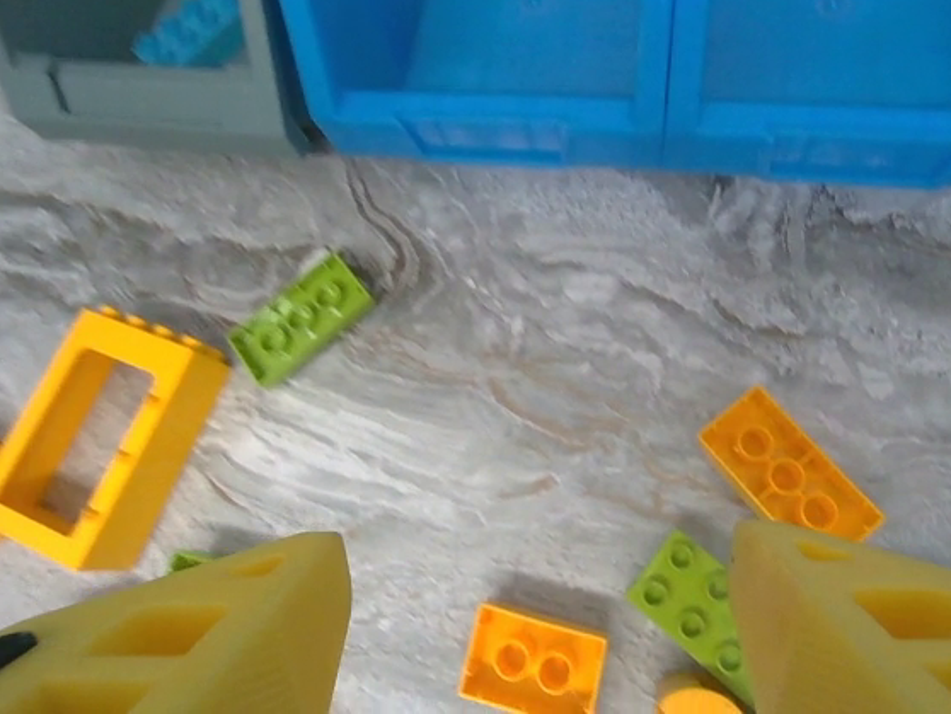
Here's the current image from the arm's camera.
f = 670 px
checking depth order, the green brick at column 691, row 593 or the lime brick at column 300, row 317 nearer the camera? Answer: Looks like the green brick.
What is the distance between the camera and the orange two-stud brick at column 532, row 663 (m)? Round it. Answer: It's roughly 0.24 m from the lens.
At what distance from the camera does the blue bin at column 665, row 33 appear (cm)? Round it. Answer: Around 24 cm.
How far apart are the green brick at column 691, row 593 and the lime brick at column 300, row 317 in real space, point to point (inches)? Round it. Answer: About 8 in.
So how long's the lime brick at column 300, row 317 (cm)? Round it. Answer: About 6 cm, I think.
